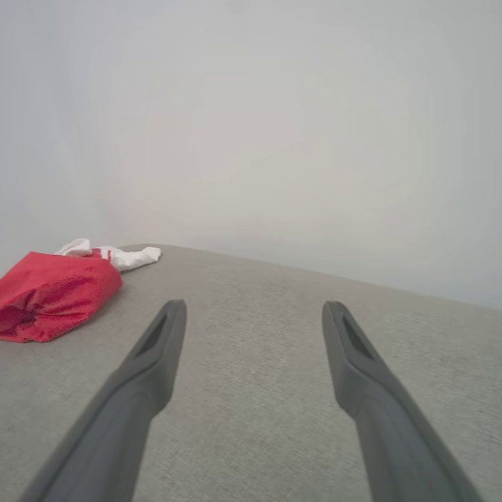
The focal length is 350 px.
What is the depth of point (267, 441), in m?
0.21
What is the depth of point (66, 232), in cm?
91.7
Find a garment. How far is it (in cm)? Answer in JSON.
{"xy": [53, 290], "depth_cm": 34.5}
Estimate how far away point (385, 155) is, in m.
0.44
